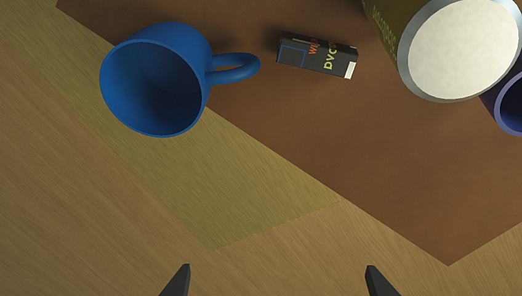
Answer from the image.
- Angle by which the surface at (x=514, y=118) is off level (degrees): 86°
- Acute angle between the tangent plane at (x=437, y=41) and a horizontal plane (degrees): 0°
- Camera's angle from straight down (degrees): 34°
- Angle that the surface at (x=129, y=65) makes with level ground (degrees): 83°
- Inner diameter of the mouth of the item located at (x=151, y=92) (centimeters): 7.2cm
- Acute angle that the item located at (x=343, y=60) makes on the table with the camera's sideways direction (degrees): 12°
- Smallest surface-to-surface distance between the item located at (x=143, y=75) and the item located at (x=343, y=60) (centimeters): 1.5cm
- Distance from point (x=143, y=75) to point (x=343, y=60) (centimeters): 16.8cm
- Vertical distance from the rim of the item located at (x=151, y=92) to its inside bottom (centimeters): 6.2cm
